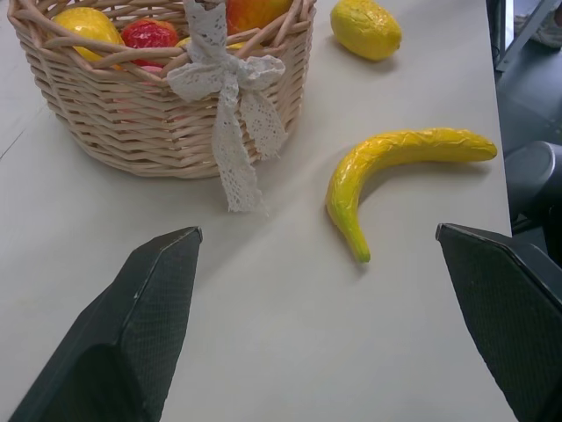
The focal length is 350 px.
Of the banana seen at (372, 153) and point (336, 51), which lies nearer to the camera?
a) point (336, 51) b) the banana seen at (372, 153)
b
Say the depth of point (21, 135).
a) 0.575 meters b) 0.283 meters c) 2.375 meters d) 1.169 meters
b
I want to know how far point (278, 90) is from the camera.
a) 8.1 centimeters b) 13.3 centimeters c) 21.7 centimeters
c
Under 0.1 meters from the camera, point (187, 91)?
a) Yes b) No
b
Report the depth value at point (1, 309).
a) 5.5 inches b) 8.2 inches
b
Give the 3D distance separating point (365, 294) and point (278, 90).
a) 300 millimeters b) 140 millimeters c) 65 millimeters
b
